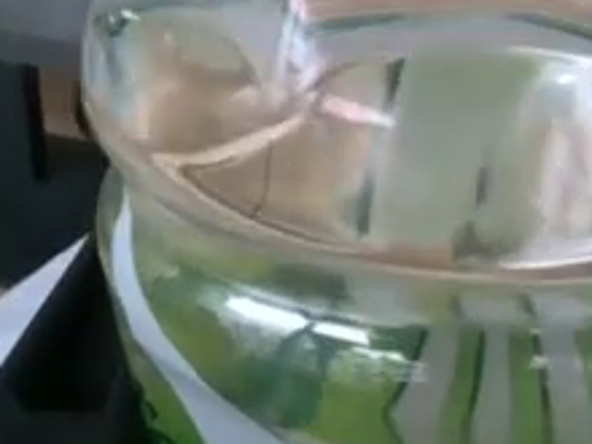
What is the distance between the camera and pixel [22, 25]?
approx. 510 mm

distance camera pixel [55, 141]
approx. 638 mm

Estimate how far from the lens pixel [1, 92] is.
approx. 576 mm

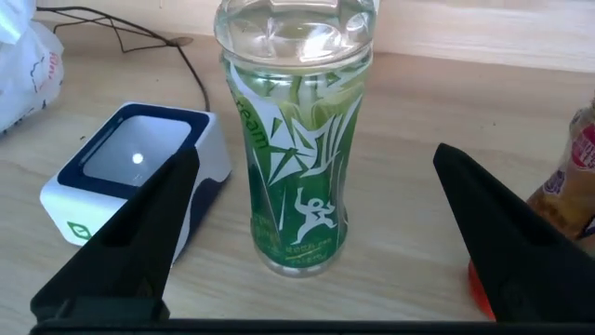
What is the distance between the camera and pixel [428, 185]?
approx. 280 mm

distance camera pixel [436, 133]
approx. 332 mm

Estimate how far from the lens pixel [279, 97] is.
approx. 119 mm

